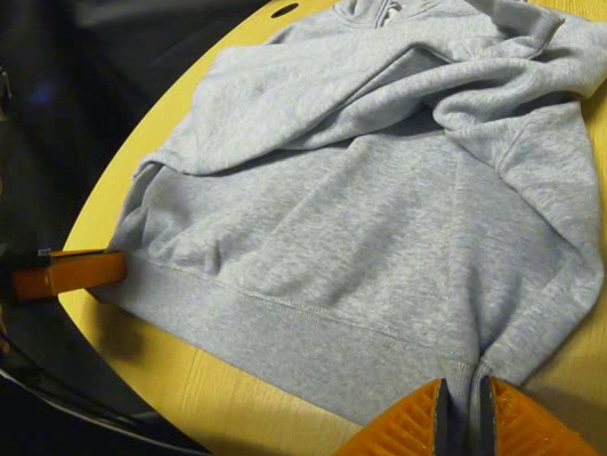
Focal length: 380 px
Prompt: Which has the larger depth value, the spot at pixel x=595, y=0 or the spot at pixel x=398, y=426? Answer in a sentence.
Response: I'd go with the spot at pixel x=595, y=0.

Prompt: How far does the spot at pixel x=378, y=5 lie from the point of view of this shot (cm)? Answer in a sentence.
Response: Its depth is about 38.2 centimeters.

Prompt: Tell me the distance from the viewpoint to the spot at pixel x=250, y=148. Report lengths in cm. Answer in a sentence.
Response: That's 29.3 centimeters.

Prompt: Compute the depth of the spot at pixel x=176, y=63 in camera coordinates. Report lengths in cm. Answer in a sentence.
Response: The spot at pixel x=176, y=63 sits about 76.8 centimeters away.

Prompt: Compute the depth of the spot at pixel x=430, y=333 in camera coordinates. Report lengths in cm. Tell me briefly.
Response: Roughly 15.6 centimeters from the viewpoint.

